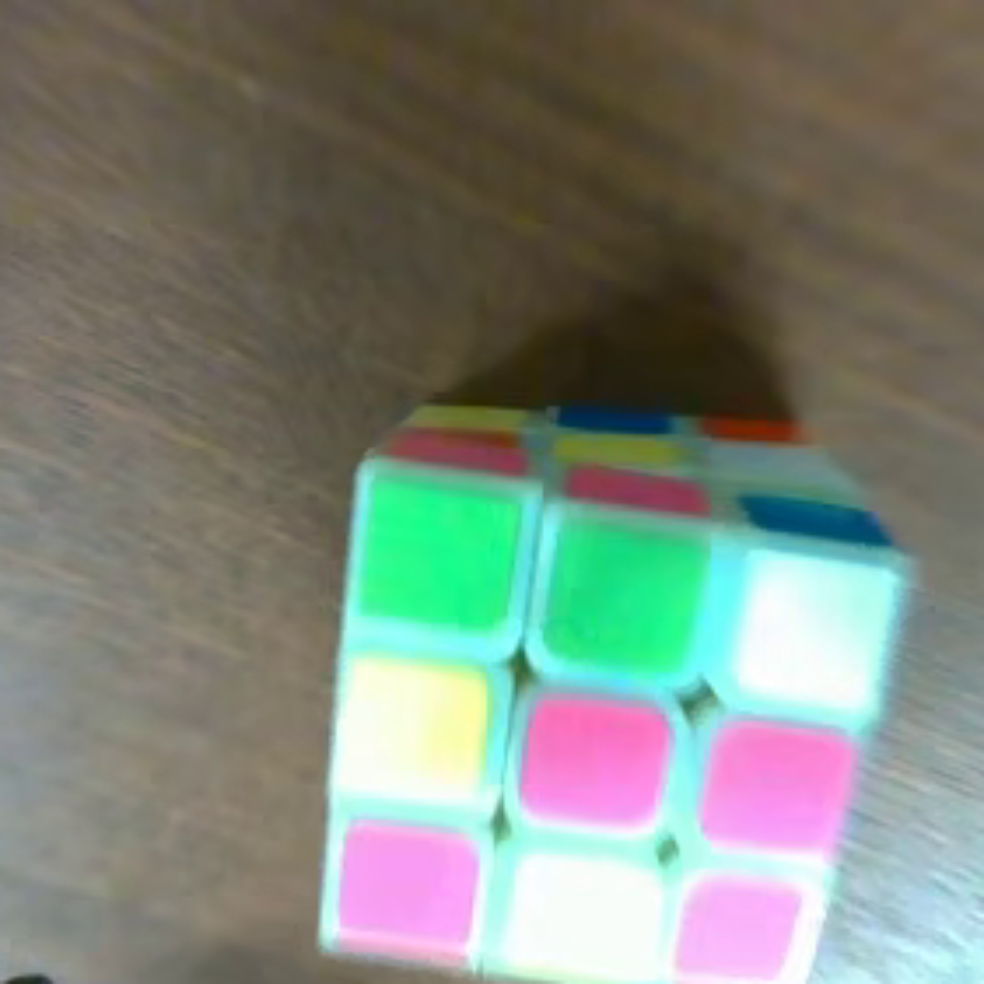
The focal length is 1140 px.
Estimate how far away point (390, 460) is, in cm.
11.4
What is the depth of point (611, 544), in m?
0.114
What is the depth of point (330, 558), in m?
0.175
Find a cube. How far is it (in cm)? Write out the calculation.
Location: (625, 593)
Edges: (339, 663), (875, 726)
Span in the image = √((875 − 339)² + (726 − 663)²) = 540 px
Real span ≈ 5.7 cm
Distance from the camera = focal length × real span ÷ span in the image = 1140 × 5.7 ÷ 540 = 12.0 cm
